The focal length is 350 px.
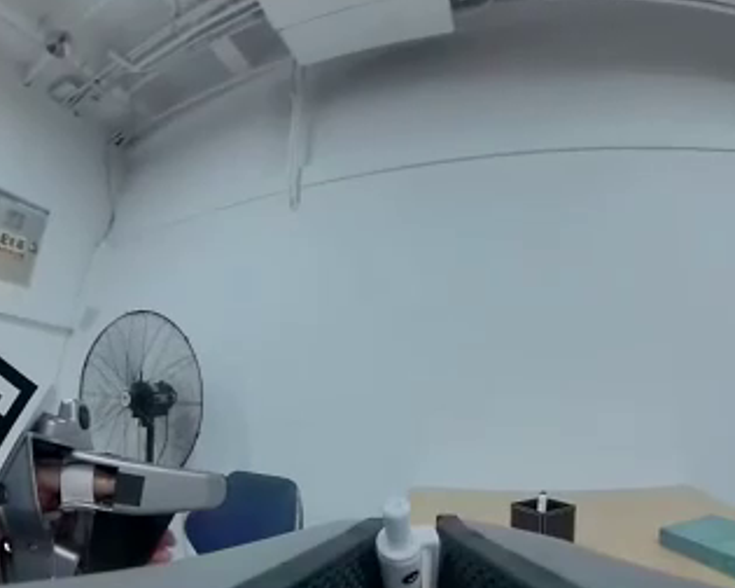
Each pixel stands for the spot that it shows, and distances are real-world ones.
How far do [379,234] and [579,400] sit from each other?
1030 millimetres

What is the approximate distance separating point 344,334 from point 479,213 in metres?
0.740

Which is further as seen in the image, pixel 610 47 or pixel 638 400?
pixel 610 47

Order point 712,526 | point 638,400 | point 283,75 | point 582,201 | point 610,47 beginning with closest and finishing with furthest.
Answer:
1. point 712,526
2. point 638,400
3. point 582,201
4. point 610,47
5. point 283,75

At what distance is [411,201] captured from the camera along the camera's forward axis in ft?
4.936

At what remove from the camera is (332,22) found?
1.548 m

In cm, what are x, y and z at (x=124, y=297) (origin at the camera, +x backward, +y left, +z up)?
(-208.4, 156.0, 1.2)

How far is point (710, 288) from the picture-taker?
0.954 metres

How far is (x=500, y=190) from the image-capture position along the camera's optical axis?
1374 mm

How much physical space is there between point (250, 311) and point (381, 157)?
3.106 feet

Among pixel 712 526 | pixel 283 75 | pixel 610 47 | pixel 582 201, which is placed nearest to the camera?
pixel 712 526

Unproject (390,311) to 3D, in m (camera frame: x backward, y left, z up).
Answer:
(-1.389, -0.091, -0.068)

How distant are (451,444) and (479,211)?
922 mm

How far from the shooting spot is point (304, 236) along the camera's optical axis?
5.434 feet

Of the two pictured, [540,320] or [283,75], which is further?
[283,75]

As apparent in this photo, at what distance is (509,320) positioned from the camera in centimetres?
120.9

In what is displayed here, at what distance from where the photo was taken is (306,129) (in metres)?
1.906

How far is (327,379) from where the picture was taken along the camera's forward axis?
1.405 m

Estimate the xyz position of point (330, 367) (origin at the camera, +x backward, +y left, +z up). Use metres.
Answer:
(-1.417, 0.156, -0.297)

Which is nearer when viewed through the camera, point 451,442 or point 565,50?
point 451,442

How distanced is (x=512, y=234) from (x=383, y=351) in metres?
0.680

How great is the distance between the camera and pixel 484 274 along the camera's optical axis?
1295mm

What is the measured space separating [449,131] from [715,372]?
1483 mm
